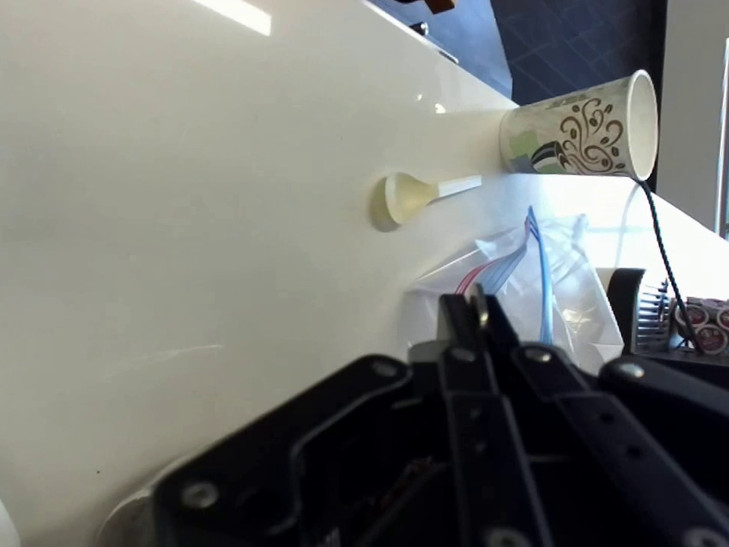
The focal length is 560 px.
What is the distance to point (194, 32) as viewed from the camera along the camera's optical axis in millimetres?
266

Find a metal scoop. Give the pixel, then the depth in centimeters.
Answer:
[480,305], 16.0 centimeters

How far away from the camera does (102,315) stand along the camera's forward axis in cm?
23.7

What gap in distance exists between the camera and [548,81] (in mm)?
2717

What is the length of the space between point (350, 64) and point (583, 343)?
0.26 metres

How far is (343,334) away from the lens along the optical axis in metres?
0.35

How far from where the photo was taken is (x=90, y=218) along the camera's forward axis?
232 mm

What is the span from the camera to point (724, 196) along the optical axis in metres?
3.72

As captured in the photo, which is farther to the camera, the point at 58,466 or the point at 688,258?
the point at 688,258

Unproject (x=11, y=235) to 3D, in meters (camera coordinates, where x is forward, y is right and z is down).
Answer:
(0.210, -0.133, -0.014)

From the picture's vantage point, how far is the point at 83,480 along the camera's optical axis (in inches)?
9.15

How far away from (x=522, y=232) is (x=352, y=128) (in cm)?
17.0

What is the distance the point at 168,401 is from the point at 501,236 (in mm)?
306

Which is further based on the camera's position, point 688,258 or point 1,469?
point 688,258

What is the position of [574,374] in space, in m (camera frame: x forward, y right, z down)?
(0.122, 0.046, 0.022)

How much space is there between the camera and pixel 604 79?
329.6 cm

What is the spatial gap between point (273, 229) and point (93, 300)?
10.3cm

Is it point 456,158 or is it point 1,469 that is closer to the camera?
point 1,469
